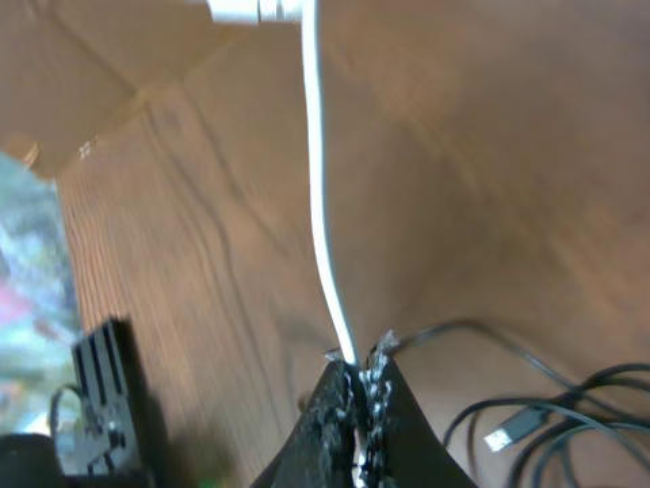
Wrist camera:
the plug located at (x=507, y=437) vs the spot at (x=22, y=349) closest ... plug located at (x=507, y=437)
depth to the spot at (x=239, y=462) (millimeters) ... 390
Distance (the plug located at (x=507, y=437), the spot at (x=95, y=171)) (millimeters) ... 676
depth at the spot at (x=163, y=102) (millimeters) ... 703
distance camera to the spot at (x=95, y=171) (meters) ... 0.70
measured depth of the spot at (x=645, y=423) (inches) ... 11
